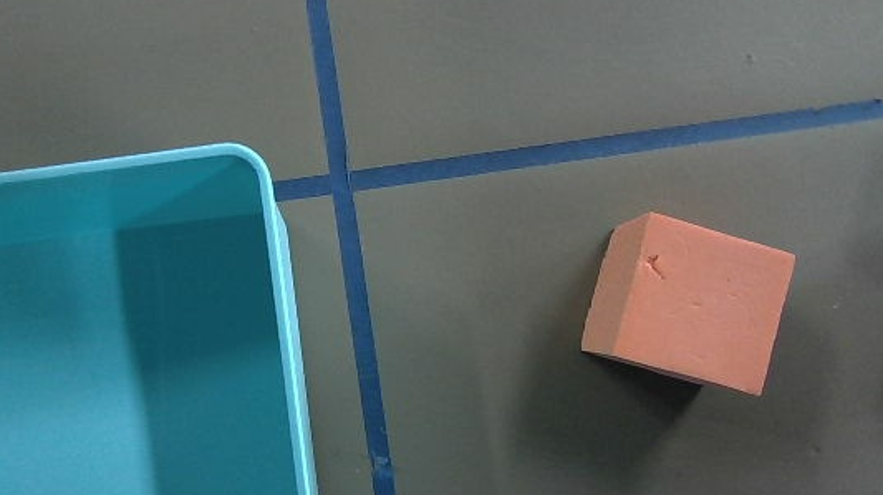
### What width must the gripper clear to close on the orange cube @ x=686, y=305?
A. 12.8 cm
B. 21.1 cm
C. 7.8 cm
C

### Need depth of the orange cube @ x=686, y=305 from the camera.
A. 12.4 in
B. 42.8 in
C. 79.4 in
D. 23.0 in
A

